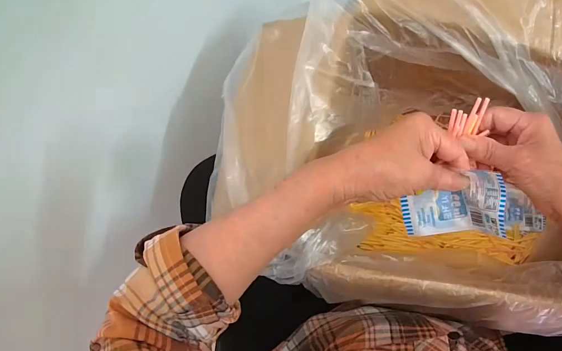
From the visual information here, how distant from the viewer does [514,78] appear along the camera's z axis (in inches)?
11.31

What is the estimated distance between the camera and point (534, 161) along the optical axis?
0.707 ft

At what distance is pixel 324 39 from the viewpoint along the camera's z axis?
1.011ft

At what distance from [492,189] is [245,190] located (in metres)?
0.228

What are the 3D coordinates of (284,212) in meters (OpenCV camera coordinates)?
(0.003, 0.027, 0.254)

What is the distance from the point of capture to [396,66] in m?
0.378

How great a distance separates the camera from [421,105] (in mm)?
460

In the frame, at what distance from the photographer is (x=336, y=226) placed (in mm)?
333

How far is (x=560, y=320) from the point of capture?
226mm

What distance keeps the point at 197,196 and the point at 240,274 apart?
197 mm

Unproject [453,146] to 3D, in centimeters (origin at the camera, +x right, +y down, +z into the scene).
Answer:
(13.8, -2.7, 25.5)

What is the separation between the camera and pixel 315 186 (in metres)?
0.253

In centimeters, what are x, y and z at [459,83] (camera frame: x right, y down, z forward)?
(23.7, -13.8, 42.3)

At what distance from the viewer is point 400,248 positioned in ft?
1.569
